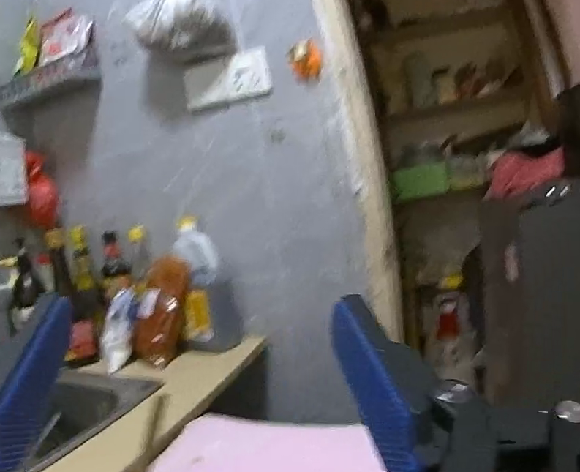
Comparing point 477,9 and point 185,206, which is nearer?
point 185,206

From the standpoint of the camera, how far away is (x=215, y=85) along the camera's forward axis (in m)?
0.83

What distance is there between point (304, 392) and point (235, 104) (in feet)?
1.92

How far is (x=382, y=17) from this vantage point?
1.91 meters

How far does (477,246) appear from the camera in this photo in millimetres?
1658

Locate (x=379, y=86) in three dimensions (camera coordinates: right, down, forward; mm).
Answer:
(432, -669, 1977)

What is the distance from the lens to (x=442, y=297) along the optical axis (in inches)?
71.07

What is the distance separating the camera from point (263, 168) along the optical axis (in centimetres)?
83.3

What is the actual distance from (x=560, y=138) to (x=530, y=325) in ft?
2.56

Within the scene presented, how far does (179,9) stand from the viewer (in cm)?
73.6

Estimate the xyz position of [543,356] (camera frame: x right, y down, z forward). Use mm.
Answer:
(710, 340, 1068)

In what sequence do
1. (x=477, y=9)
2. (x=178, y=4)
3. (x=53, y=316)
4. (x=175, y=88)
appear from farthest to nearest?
(x=477, y=9), (x=175, y=88), (x=178, y=4), (x=53, y=316)

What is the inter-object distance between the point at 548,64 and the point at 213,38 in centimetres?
161.6

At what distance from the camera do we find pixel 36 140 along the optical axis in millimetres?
970

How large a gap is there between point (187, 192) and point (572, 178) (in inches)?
52.66

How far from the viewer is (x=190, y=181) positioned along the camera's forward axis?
874 mm

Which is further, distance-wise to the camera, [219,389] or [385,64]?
[385,64]
